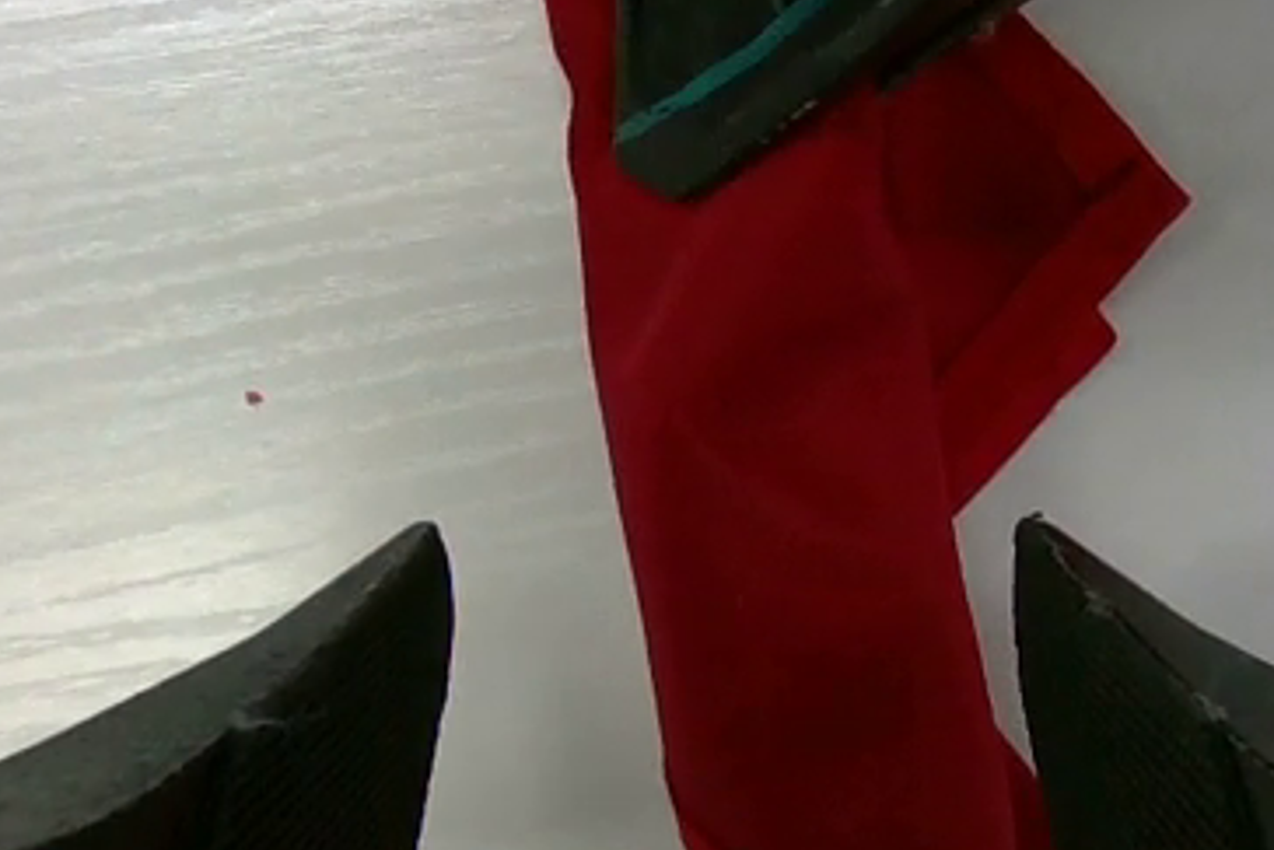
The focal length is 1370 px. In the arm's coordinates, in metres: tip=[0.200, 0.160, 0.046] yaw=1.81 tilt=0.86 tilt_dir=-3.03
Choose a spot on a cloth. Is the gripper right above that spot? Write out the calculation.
Cloth: pixel (831, 337)
Where the gripper would land: (710, 549)
Offset right in the image ≈ 0.014 m
Offset up in the image ≈ 0.025 m
Image right, in the arm's axes = (cos(yaw), sin(yaw)) = (cos(1.81), sin(1.81)) = (-0.237, 0.972)
Image up, in the arm's axes = (-sin(yaw), cos(yaw)) = (-0.972, -0.237)
Move = offset right · image right + offset up · image up = 0.014 · (-0.237, 0.972) + 0.025 · (-0.972, -0.237) = (-0.028, 0.008) m
New position = tip + move = (0.200, 0.160) + (-0.028, 0.008) = (0.172, 0.168) m
Length of the move = √((-0.028)² + 0.008²) = 0.029 m
Lined up (within 0.02 m)? 0.029 ≥ 0.02, so no
